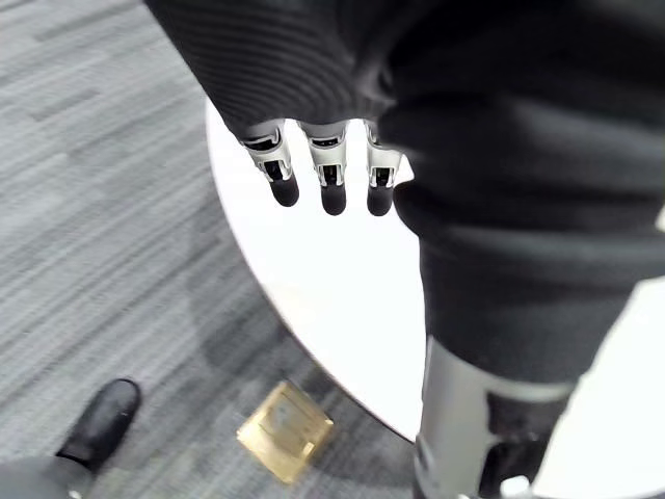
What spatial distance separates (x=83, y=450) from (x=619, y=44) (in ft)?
2.38

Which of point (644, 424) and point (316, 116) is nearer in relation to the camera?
point (316, 116)

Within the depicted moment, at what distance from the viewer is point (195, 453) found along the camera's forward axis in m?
0.54

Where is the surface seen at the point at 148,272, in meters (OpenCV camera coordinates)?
(-0.382, 0.027, 0.623)

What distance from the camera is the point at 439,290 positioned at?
74 mm

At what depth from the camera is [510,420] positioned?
76mm

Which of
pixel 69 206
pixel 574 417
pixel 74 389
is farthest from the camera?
pixel 69 206

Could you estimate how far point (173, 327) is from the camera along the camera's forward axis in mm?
599

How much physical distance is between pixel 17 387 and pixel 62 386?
6.7 cm

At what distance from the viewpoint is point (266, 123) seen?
93mm

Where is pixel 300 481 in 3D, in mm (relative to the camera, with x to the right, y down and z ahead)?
(-71, 392, 555)

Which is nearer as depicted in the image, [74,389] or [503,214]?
[503,214]

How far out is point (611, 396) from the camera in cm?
22.4

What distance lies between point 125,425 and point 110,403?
0.146 feet

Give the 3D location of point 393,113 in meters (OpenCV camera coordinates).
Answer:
(0.010, -0.028, 0.061)

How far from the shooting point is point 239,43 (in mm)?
62

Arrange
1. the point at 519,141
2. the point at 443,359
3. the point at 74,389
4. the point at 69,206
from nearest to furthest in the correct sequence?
the point at 519,141 → the point at 443,359 → the point at 74,389 → the point at 69,206

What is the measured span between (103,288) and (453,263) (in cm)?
71.4

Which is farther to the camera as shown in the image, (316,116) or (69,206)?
(69,206)

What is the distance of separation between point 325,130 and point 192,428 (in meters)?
0.62

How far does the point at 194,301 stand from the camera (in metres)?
0.62

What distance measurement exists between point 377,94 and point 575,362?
2.77 inches

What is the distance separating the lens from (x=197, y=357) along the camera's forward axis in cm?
59.1
